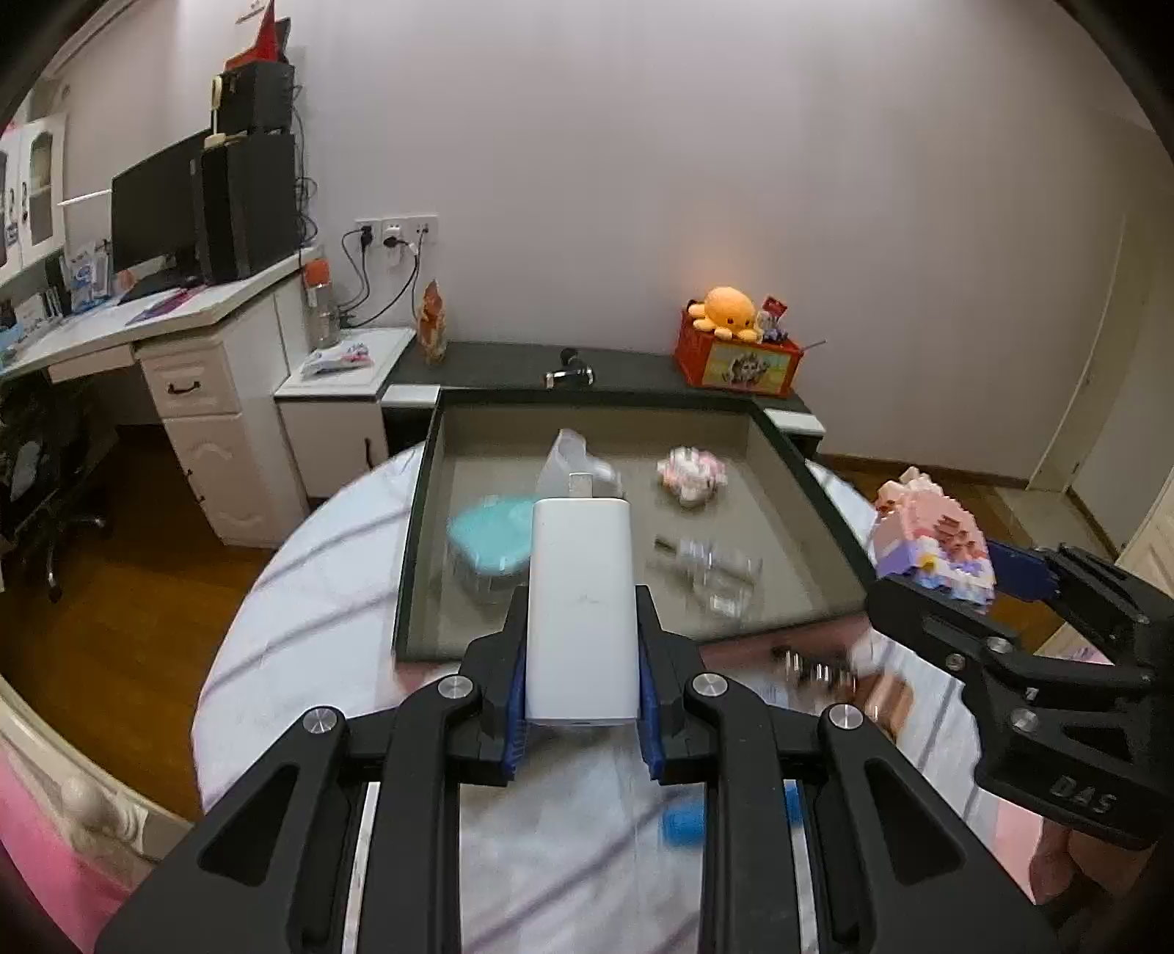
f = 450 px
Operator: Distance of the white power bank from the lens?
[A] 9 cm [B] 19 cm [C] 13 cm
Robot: A
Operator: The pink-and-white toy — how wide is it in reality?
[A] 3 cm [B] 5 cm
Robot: B
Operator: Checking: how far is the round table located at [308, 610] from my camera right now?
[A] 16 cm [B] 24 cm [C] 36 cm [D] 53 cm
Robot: B
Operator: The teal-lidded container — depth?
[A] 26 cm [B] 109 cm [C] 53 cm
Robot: A
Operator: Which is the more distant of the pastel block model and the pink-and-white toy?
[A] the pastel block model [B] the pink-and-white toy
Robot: B
